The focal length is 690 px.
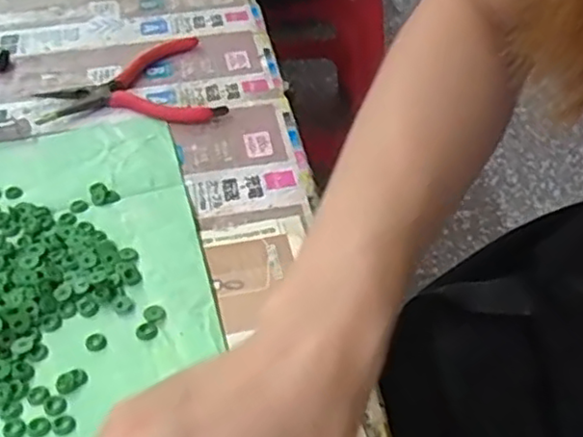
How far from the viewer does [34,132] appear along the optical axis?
0.428m

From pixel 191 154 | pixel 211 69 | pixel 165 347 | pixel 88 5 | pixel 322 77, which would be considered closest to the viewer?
pixel 165 347

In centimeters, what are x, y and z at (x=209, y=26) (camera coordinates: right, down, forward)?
(-6.2, -14.5, 52.7)

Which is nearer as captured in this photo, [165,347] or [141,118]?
[165,347]

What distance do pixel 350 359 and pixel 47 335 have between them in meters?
0.168

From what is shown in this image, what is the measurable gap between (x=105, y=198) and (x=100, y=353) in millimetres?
102

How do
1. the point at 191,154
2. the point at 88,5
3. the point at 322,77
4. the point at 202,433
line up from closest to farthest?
1. the point at 202,433
2. the point at 191,154
3. the point at 88,5
4. the point at 322,77

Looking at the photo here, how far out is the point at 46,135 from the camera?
0.429m

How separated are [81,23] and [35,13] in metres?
0.042

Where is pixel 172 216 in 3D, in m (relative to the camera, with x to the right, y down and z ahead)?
(-0.065, -0.001, 0.375)

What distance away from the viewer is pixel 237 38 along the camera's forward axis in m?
0.513

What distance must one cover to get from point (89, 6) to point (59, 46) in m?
0.057

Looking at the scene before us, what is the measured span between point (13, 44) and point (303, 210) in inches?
10.49

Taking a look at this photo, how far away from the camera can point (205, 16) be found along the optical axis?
536 millimetres

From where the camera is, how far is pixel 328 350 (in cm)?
21.6

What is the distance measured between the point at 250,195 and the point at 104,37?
0.666 ft

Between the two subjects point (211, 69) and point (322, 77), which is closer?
point (211, 69)

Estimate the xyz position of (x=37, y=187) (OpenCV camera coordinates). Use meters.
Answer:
(-0.144, -0.018, 0.389)

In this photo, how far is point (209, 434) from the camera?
0.616 ft

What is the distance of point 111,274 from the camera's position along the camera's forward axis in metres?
0.342

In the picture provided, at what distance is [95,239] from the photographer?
35.9cm

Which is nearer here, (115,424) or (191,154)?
(115,424)

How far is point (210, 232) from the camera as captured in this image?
36.8 cm
